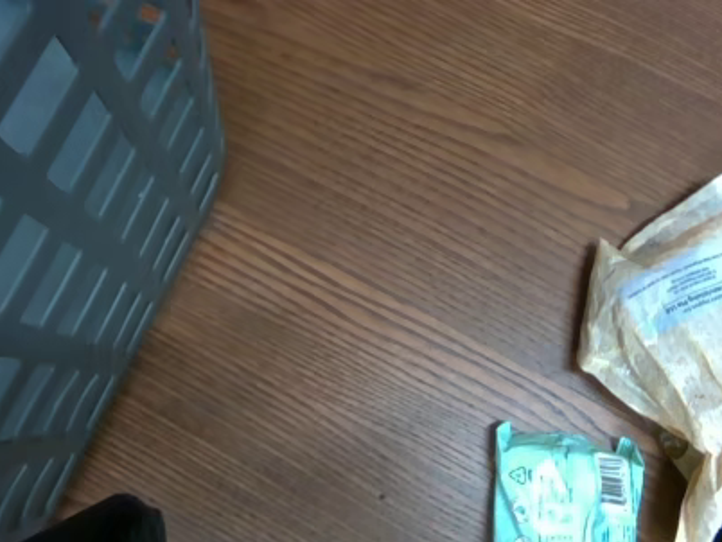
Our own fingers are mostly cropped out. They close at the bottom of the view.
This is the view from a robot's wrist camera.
hand-cam up/down offset from the tool axis to the grey basket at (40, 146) - Up: 4.9 centimetres.
the grey basket lateral side relative to the gripper - Left.
fingertip plane to the teal packet - 15.6 centimetres.
the grey basket depth along approach from the gripper tips - 7.6 centimetres.
the teal packet lateral side relative to the gripper - Right.
